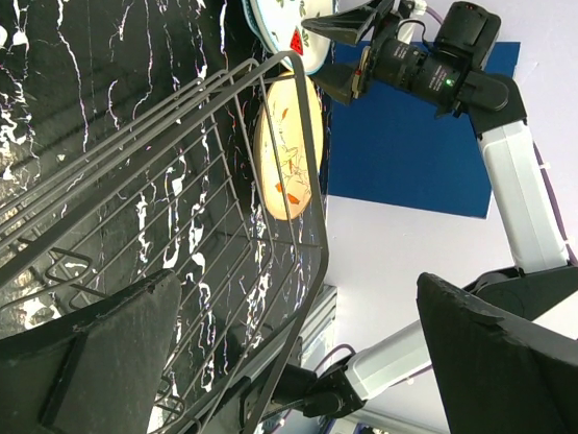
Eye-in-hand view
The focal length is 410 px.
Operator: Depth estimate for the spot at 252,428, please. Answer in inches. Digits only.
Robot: 22.2
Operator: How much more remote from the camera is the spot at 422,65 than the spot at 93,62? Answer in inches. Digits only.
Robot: 8.5
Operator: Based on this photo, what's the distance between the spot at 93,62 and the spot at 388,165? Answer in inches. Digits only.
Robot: 21.4
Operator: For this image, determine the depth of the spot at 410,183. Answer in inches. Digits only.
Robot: 28.4
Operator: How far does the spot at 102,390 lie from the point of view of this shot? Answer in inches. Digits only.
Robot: 3.5
